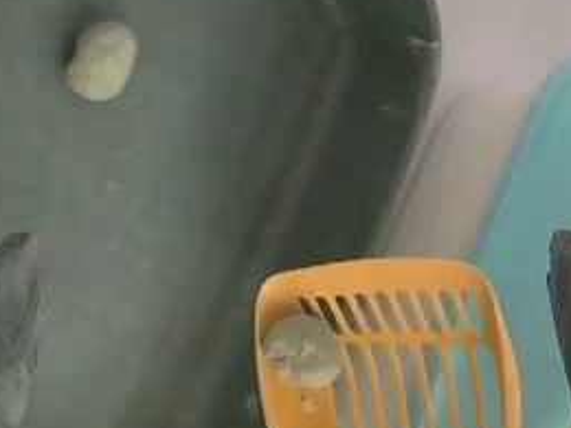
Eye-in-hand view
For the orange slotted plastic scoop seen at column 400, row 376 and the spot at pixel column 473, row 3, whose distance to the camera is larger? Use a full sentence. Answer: Between the spot at pixel column 473, row 3 and the orange slotted plastic scoop seen at column 400, row 376, the one that lies farther from the camera is the spot at pixel column 473, row 3.
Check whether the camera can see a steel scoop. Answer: no
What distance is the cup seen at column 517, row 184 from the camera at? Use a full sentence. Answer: I don't see any cup in this image.
